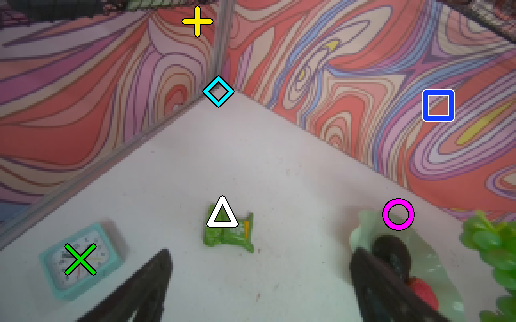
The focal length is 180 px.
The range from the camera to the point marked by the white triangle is 33.2 cm.
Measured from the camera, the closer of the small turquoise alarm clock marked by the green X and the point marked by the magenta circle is the small turquoise alarm clock marked by the green X.
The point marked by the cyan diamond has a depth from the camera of 57.9 cm.
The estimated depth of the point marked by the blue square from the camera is 48.3 cm.
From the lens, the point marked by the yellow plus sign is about 45.0 cm away.
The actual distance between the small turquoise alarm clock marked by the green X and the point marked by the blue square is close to 78.9 cm.
